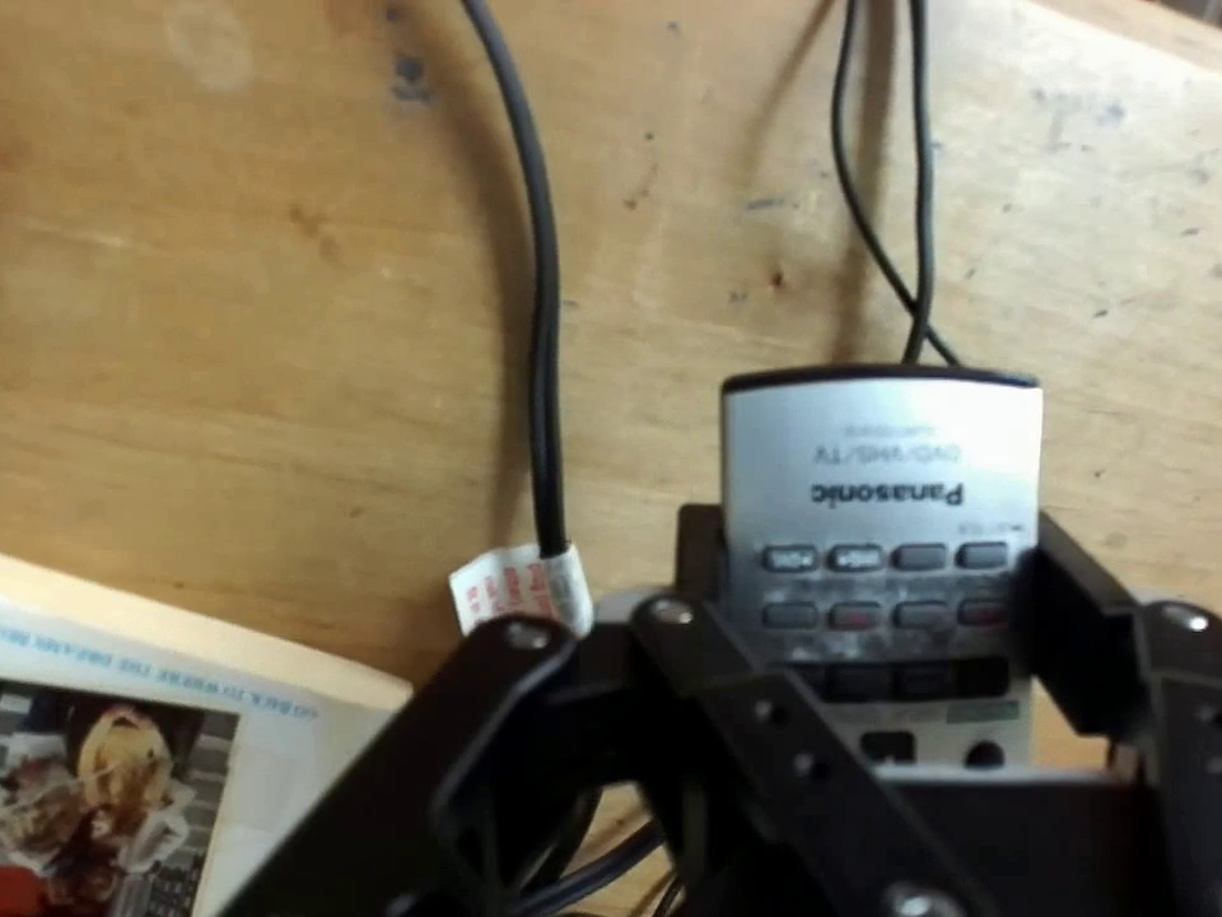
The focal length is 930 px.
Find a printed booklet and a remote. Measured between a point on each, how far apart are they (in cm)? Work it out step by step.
Printed booklet: pixel (111, 739), depth ~ 19.3 cm
Remote: pixel (880, 464), depth ~ 14.6 cm
Gap in the image plane ~ 15.9 cm
Depth gap = 19.3 - 14.6 = 4.7 cm
Distance = sqrt(gap in the image plane**2 + depth gap**2) = sqrt(15.9**2 + 4.7**2) = 16.6 cm
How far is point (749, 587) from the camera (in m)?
0.146
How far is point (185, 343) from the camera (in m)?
0.192
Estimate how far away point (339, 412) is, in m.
0.204
